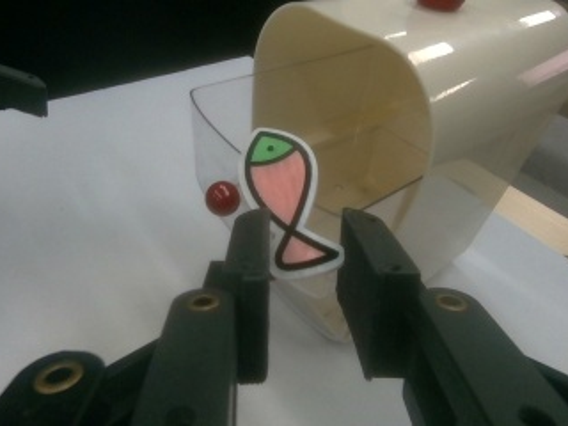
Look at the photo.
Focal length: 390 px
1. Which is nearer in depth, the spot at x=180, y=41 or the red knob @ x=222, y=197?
The red knob @ x=222, y=197.
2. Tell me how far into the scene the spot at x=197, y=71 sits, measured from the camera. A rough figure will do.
59 cm.
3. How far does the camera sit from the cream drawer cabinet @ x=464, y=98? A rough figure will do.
16 cm.
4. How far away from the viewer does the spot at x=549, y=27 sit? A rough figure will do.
21 cm.
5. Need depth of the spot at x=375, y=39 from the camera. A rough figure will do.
16 cm.
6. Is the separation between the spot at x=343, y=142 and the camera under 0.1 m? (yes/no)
No.
